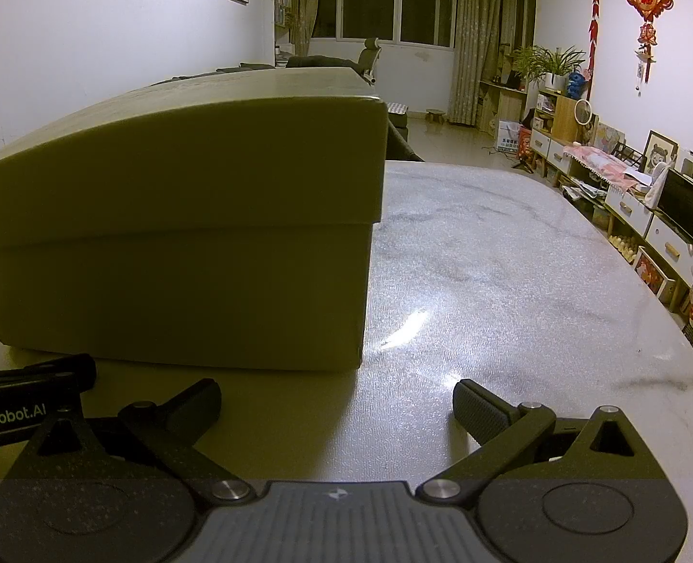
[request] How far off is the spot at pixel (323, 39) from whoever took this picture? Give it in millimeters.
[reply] 3920 mm
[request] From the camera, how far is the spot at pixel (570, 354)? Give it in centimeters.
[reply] 17 cm
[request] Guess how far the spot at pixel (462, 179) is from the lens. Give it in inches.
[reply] 15 in
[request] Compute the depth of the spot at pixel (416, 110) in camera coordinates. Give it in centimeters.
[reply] 431 cm
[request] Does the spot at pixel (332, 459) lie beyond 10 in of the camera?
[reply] no
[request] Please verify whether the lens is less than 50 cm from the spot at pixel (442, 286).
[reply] yes
